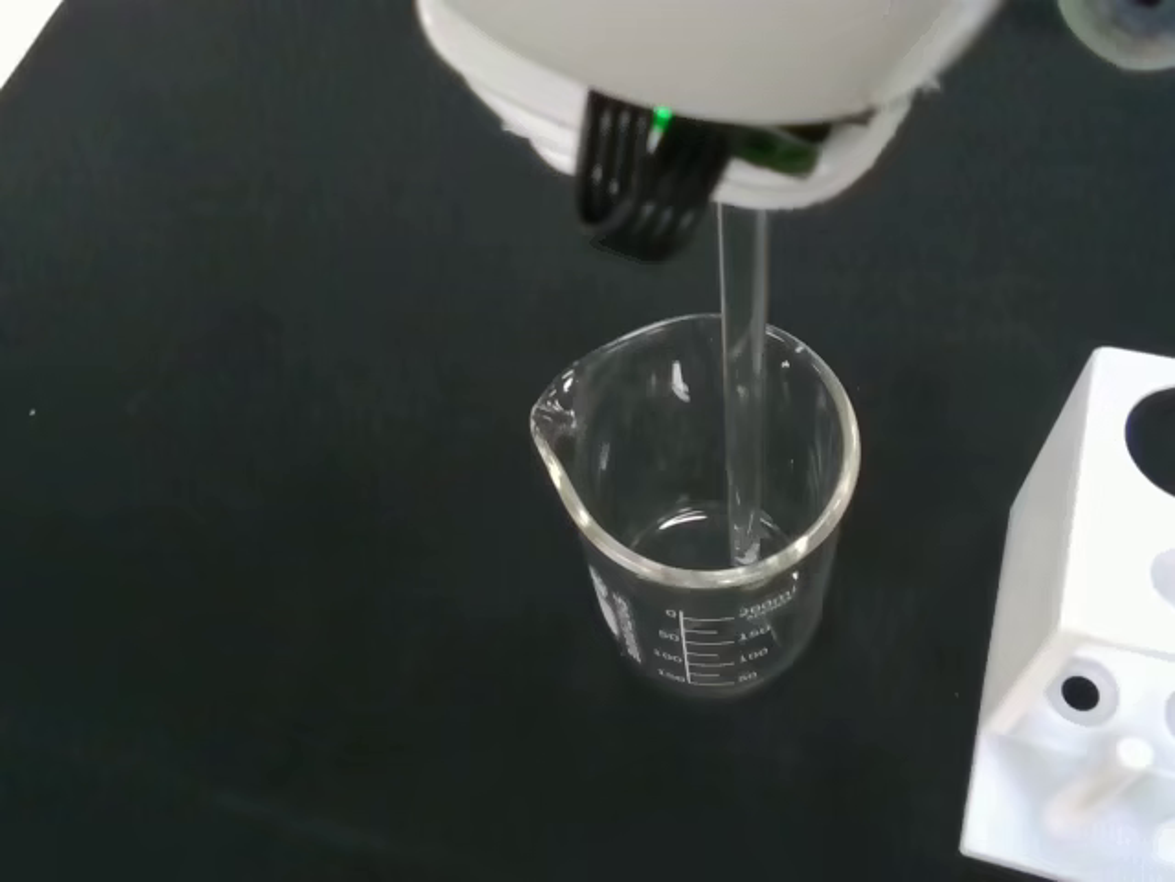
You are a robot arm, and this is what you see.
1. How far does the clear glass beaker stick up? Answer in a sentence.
The clear glass beaker stands 9.8 centimeters high.
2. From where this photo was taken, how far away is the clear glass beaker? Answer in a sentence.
The clear glass beaker appears at a camera distance of 29.0 centimeters.
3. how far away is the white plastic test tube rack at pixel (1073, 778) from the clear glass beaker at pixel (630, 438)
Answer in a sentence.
The segment joining the clear glass beaker at pixel (630, 438) and the white plastic test tube rack at pixel (1073, 778) has a length of 14.5 centimeters.
